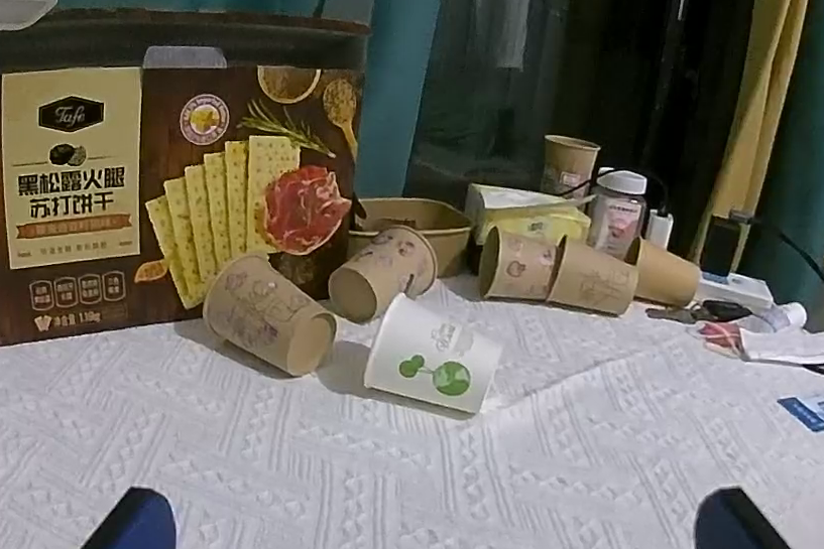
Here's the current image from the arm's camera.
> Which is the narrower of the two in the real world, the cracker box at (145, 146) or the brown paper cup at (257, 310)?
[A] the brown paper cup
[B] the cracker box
[A] the brown paper cup
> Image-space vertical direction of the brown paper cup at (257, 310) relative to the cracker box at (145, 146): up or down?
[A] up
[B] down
[B] down
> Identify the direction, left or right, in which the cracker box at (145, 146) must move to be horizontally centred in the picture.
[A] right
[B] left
[A] right
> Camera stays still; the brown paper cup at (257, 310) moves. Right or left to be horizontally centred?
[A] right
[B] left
[A] right
